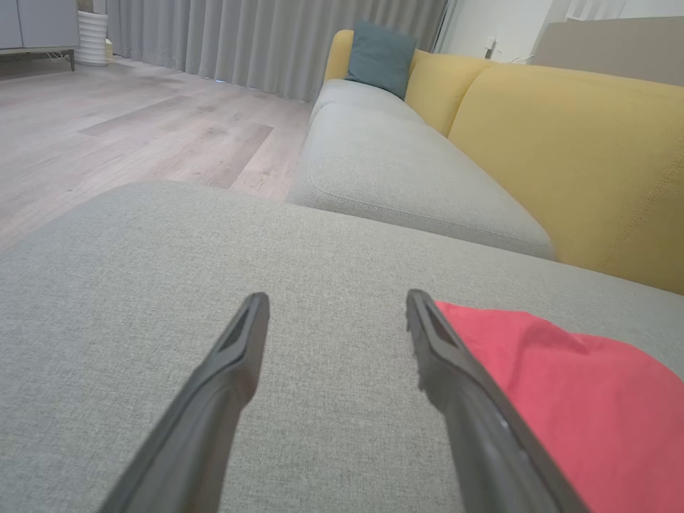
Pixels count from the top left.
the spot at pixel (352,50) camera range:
257.6 cm.
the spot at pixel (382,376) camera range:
24.5 cm.
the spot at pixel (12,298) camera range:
23.8 cm.
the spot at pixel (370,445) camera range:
20.4 cm.
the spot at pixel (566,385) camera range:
23.6 cm.
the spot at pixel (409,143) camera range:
102.8 cm.
